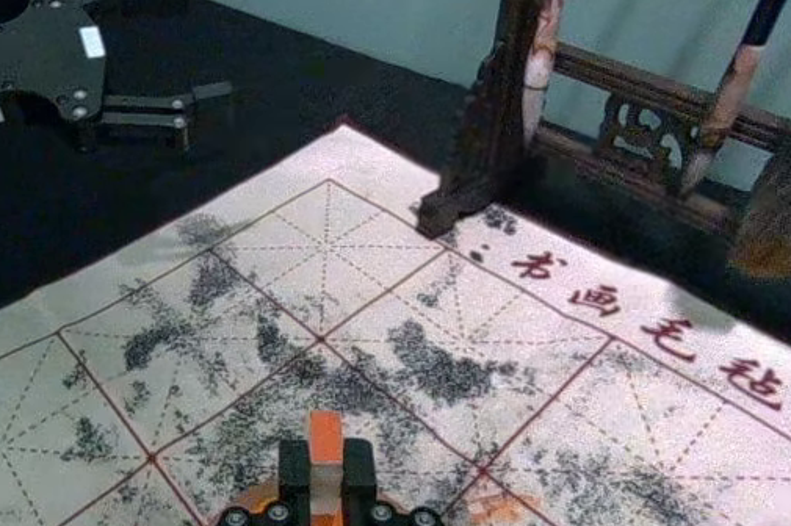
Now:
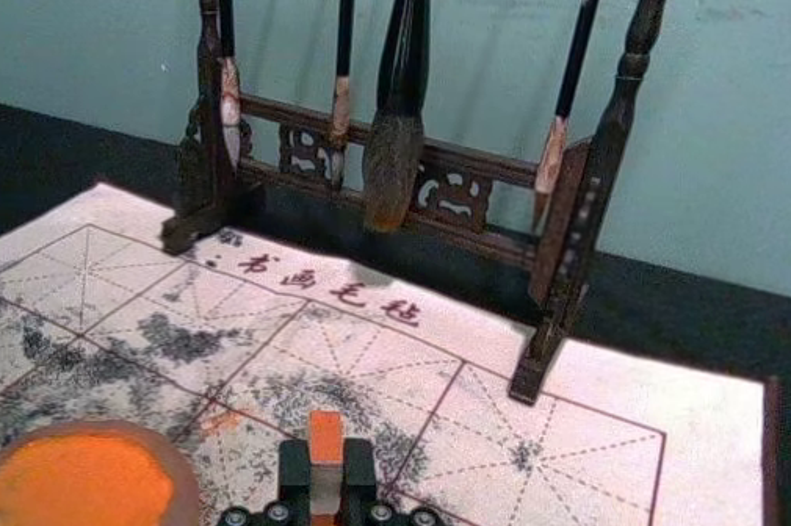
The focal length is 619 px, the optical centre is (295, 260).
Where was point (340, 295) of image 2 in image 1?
[656, 336]
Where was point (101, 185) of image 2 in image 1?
[344, 128]
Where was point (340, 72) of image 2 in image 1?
[752, 39]
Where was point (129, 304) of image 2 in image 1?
[377, 302]
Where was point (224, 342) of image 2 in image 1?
[496, 381]
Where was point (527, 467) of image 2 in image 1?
out of view
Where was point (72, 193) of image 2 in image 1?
[311, 135]
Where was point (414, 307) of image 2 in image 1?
[771, 376]
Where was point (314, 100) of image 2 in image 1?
[639, 44]
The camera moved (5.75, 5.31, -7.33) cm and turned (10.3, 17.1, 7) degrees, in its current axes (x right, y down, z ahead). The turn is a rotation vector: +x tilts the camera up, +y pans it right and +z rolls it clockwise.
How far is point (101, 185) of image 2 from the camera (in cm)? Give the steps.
Match in image 1: (344, 128)
Lens distortion: small
With the camera's turn undone = (344, 128) rotated by (-10.3, -17.1, -7) degrees = (148, 246)
Shift in y = 246 - 185 = 61 px
Pixels from centre = 246 - 260 = -14 px
Depth = (focal length × move down - pixels from centre × move ahead) / shift = (619 × 5.31 - (-14) × (-7.33)) / 61 = (3286.89 - 102.62) / 61 = 3184.27 / 61 = 52.2 cm
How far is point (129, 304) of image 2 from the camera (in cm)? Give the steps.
Match in image 1: (377, 302)
Lens distortion: small
With the camera's turn undone = (377, 302) rotated by (-10.3, -17.1, -7) degrees = (202, 418)
Shift in y = 418 - 304 = 114 px
Pixels from centre = 418 - 260 = 158 px
Depth = (focal length × move down - pixels from centre × move ahead) / shift = (619 × 5.31 - 158 × (-7.33)) / 114 = (3286.89 - (-1158.14)) / 114 = 4445.03 / 114 = 39.0 cm
